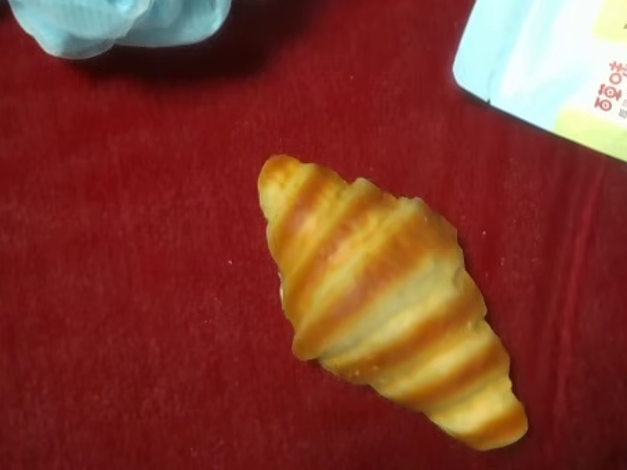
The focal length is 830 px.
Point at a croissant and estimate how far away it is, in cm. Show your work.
Location: (383, 304)
Opposite edges: (352, 382), (438, 215)
Size in pixels = sqrt((438 - 352)**2 + (382 - 215)**2) = 188 px
Actual size ~ 7.9 cm
Distance from the camera = focal length * actual size / size in pixels = 830 * 7.9 / 188 = 34.9 cm
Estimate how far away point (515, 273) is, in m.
0.387
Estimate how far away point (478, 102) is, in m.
0.403
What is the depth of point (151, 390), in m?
0.365
